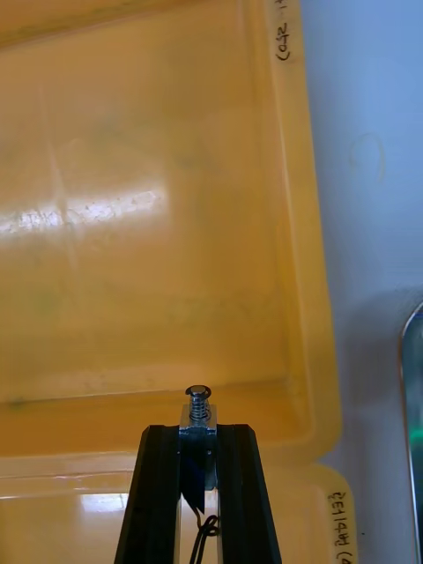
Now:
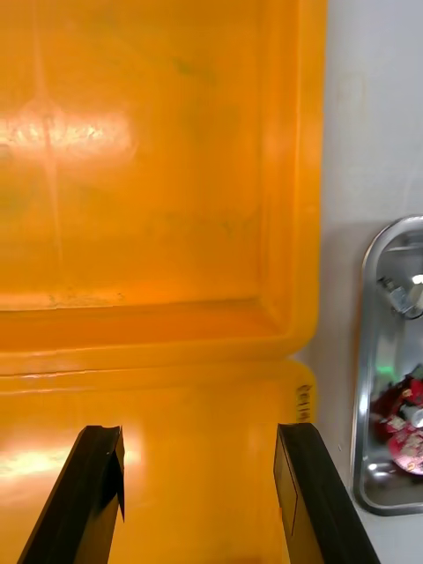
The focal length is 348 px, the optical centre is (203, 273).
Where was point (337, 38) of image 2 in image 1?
[343, 104]
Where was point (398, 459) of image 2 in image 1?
out of view
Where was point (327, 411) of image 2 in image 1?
[385, 501]
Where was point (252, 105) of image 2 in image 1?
[258, 186]
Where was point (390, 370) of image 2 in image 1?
out of view
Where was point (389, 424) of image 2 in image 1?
out of view
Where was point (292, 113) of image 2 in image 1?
[286, 207]
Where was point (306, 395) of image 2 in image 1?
[340, 503]
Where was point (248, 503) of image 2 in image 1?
out of view
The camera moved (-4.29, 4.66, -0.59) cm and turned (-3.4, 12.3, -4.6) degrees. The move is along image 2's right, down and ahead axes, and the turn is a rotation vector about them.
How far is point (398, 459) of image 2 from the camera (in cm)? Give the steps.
In image 1: out of view, so can't triangulate
Depth by eye: about 30.4 cm
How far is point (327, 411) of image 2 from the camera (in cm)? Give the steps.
In image 1: (385, 501)
Lens distortion: small
Without the rotation = (385, 501) rotated by (3.4, -12.3, 4.6) degrees = (278, 466)
Disparity in y = 466 - 411 = 55 px
Pixels from centre = 466 - 273 = 193 px
Depth = (focal length * move down - pixels from centre * move ahead) / disparity = (348 * 4.66 - 193 * (-0.59)) / 55 = (1621.68 - (-113.87)) / 55 = 1735.55 / 55 = 31.6 cm
